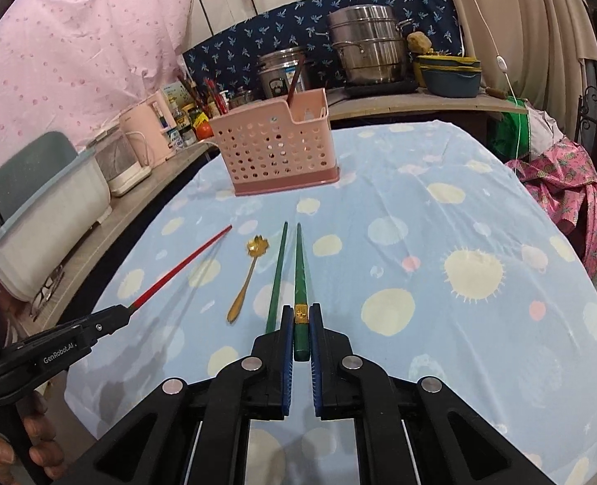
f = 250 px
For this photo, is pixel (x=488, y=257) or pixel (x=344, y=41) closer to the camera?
Pixel (x=488, y=257).
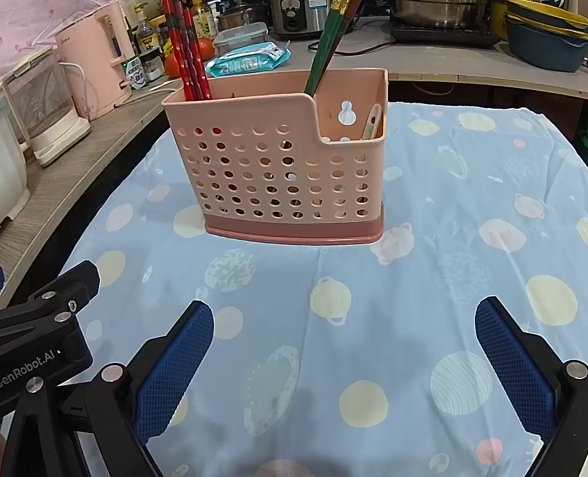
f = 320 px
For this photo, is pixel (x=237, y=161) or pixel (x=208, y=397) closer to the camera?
Pixel (x=208, y=397).
